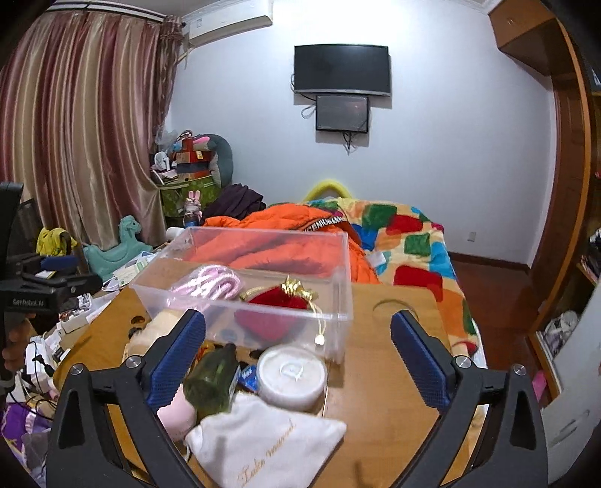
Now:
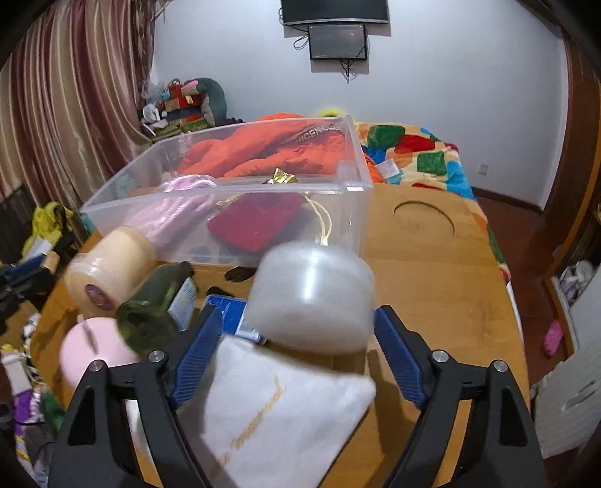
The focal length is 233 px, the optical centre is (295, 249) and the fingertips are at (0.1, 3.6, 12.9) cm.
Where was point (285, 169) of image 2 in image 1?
[292, 267]
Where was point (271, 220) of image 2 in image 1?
[283, 321]
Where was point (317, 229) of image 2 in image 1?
[315, 326]
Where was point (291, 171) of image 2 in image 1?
[297, 268]
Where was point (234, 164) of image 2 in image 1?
[249, 251]
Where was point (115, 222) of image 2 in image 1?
[161, 303]
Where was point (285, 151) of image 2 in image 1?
[291, 243]
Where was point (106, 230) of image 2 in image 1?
[151, 306]
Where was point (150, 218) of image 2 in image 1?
[187, 302]
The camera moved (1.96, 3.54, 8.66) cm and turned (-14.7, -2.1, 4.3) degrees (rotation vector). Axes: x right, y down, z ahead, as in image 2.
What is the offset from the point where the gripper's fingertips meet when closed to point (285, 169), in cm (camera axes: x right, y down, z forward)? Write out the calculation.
Match in image 1: (292, 267)
Lens distortion: too large to triangulate
Depth by eye ≈ 26.8 cm
Right of the camera ≈ -1.3 cm
Down from the camera ≈ -9.7 cm
Offset = (right, down, depth) − fingertips = (-1.3, -9.7, 26.8) − (0.1, 3.6, 12.9) = (-1.4, -13.3, 13.9) cm
Between the fingers? no
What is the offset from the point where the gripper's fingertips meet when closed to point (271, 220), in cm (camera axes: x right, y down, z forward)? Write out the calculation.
Match in image 1: (283, 321)
Lens distortion: too large to triangulate
Depth by eye ≈ 13.6 cm
Right of the camera = (x − centre x) × depth / focal length = (271 − 295) × 13.6 / 233 = -1.4 cm
Down from the camera = (y − centre y) × depth / focal length = (220 − 249) × 13.6 / 233 = -1.7 cm
Offset = (right, down, depth) − fingertips = (-1.4, -1.7, 13.6) − (0.1, 3.6, 12.9) = (-1.5, -5.3, 0.7) cm
Between the fingers? no
